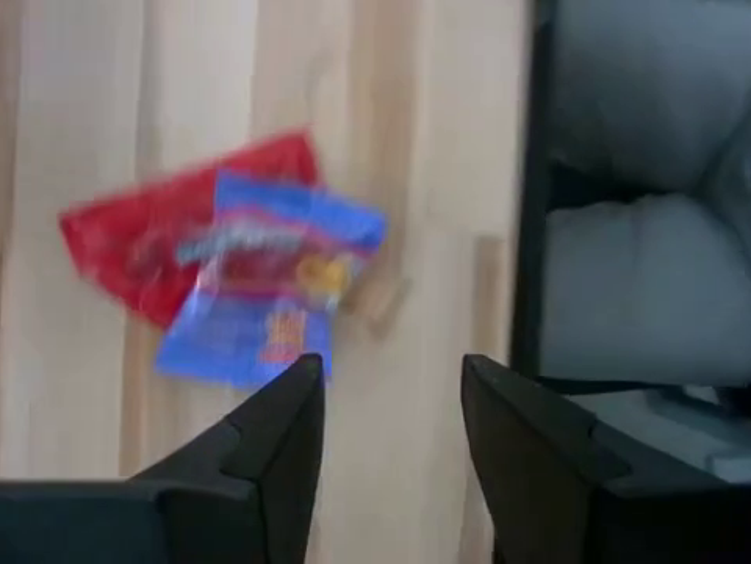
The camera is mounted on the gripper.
Give the two-axis move, ignoring depth, that centers the gripper on the red packet at (127,229). Give it in inches. Answer: Left by 4.0 inches; up by 0.3 inches
Is the closest approach of the TCP's axis to the blue candy packet at (290,243) within 0.7 inches? (Y/N) Answer: N
Say the depth of the red packet at (127,229). Give it in inches. Answer: 8.2 inches
